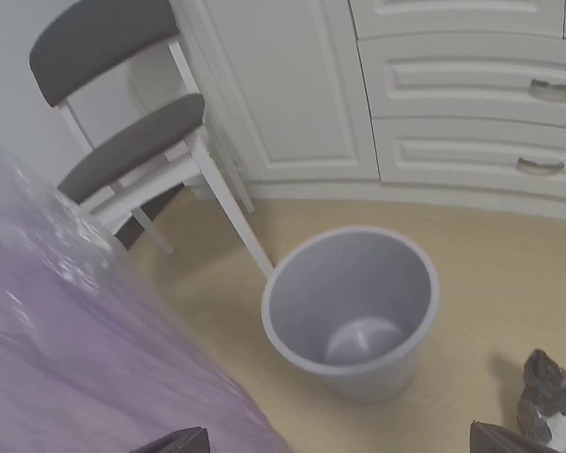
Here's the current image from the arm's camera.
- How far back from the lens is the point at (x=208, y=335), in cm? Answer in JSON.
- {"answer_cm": 67.6}
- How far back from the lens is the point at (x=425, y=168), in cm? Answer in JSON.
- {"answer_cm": 67.0}
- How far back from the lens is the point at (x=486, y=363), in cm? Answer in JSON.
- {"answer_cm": 38.6}
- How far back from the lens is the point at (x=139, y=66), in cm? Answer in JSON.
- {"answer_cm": 83.3}
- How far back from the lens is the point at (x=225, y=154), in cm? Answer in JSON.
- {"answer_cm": 91.8}
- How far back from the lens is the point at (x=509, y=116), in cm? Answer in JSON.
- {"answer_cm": 47.8}
